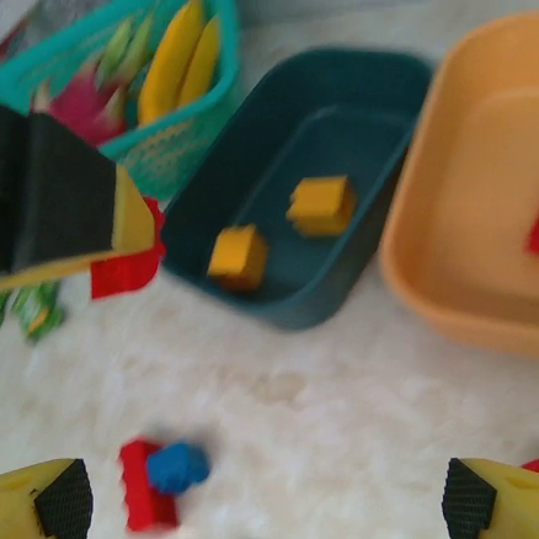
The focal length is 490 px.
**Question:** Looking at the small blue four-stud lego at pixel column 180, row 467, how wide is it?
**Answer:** 1.6 inches

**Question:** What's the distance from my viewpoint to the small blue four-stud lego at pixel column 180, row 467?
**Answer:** 12.8 inches

